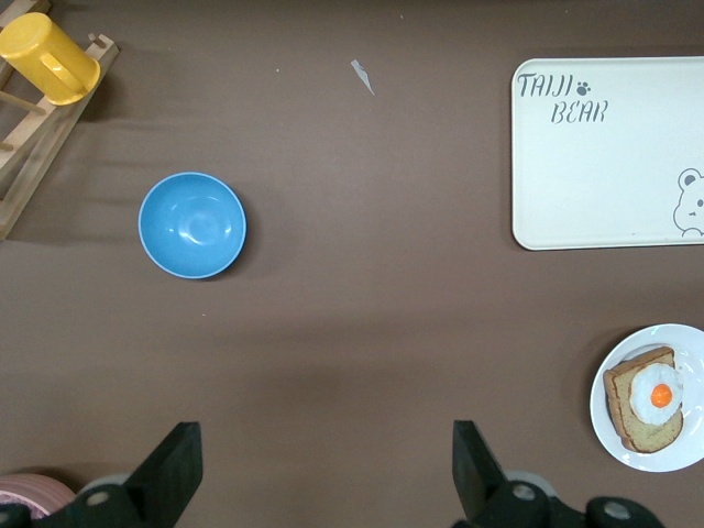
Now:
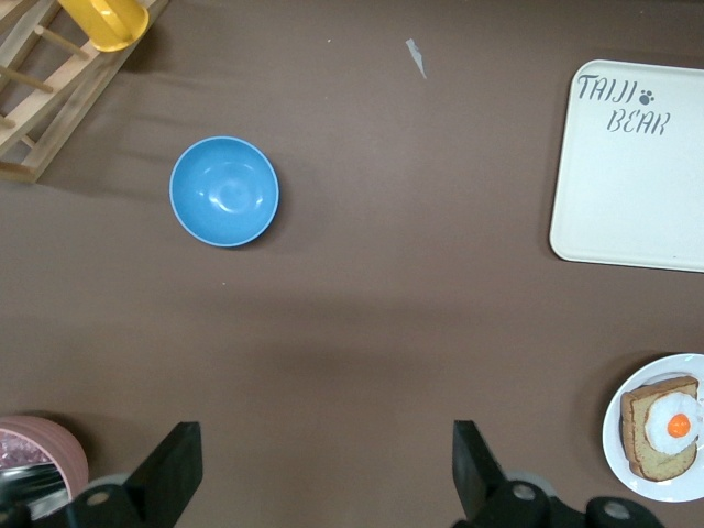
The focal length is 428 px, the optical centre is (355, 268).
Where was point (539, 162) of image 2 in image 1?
[492, 160]
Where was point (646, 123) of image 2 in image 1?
[586, 112]
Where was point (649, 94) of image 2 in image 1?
[585, 85]
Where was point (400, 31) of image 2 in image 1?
[344, 53]
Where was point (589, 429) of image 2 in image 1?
[577, 411]
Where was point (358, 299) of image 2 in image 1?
[336, 314]
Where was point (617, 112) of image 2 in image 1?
[558, 105]
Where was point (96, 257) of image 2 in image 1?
[74, 305]
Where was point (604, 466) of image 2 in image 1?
[597, 446]
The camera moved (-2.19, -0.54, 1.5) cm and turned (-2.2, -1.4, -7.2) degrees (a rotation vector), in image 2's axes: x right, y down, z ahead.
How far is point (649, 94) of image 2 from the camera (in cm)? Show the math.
In image 1: (585, 85)
Lens distortion: small
Without the rotation = (585, 85) rotated by (2.2, 1.4, 7.2) degrees = (625, 95)
Parallax in x = 625 - 649 = -24 px
Pixels from centre = 625 - 355 = 270 px
Depth = (focal length * move right - pixels from centre * move ahead) / parallax = (428 * (-2.19) - 270 * 1.5) / (-24) = (-937.32 - 405) / (-24) = -1342.32 / (-24) = 55.9 cm
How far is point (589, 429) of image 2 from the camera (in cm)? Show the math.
In image 1: (577, 411)
Lens distortion: small
Without the rotation = (577, 411) rotated by (2.2, 1.4, 7.2) degrees = (569, 422)
Parallax in x = 569 - 589 = -20 px
Pixels from centre = 569 - 355 = 214 px
Depth = (focal length * move right - pixels from centre * move ahead) / parallax = (428 * (-2.19) - 214 * 1.5) / (-20) = (-937.32 - 321) / (-20) = -1258.32 / (-20) = 62.9 cm
